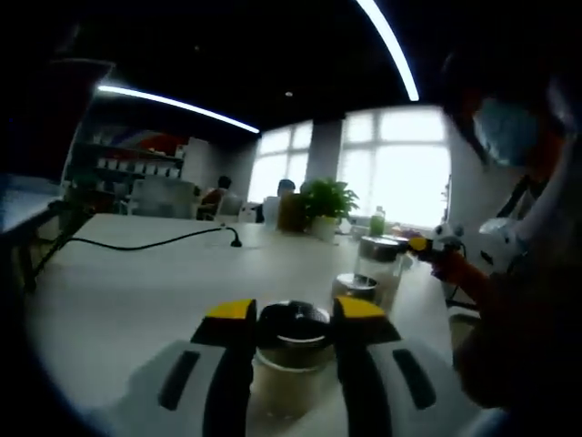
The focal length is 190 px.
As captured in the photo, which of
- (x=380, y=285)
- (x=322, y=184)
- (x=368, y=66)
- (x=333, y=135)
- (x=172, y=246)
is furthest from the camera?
(x=333, y=135)

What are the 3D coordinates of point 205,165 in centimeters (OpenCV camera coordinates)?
(-256.1, -144.5, 485.2)

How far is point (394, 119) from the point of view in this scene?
7.656ft

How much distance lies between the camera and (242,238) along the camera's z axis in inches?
28.86

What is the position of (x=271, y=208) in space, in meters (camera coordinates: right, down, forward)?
(-0.180, -0.059, 1.389)

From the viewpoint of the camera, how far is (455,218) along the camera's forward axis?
5.692ft

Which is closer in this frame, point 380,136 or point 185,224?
point 185,224

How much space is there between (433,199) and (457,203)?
14.00 inches

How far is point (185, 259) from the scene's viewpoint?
1.224 ft

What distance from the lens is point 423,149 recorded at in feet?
6.738

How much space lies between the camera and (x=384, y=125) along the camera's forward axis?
245.1 cm

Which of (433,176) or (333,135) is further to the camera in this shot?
(333,135)

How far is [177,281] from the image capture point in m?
0.260

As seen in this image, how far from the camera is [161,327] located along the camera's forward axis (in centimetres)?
14.2

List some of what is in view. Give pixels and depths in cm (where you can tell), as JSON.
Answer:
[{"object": "black cable", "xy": [155, 244]}, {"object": "potted plant", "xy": [326, 202], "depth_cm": 110.2}, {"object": "seasoning bottle", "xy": [293, 350], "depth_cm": 7.4}, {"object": "white table", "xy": [127, 291]}]

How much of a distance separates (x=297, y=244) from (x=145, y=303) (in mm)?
672

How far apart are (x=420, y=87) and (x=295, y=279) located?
3.137 m

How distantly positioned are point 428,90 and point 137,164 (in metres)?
6.100
